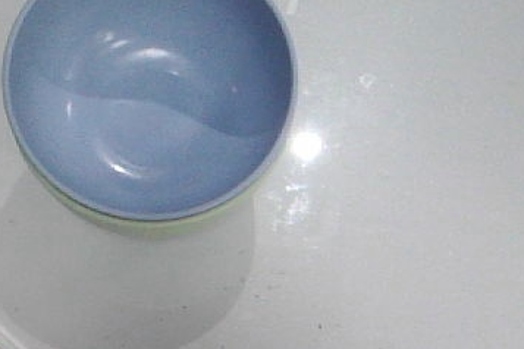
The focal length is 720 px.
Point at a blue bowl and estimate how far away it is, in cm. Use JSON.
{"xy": [147, 63], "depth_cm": 39.3}
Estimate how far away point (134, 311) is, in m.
0.369
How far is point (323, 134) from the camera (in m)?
0.410
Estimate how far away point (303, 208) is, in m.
0.392
